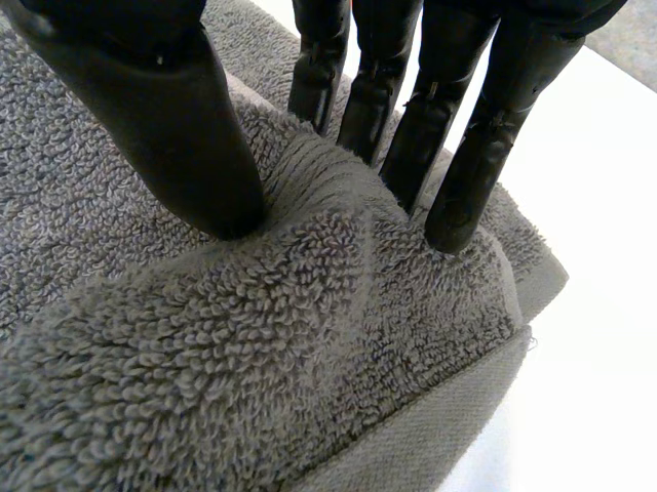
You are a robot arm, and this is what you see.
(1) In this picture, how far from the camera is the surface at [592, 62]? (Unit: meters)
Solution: 0.435 meters
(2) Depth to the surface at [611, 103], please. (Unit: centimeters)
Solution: 40.2 centimeters
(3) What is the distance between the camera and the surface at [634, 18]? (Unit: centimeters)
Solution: 43.2 centimeters
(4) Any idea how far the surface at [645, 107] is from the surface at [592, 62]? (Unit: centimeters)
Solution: 7.2 centimeters
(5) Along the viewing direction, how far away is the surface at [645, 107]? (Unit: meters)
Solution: 0.416 meters
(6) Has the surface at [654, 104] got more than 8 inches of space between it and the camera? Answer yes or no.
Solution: Yes
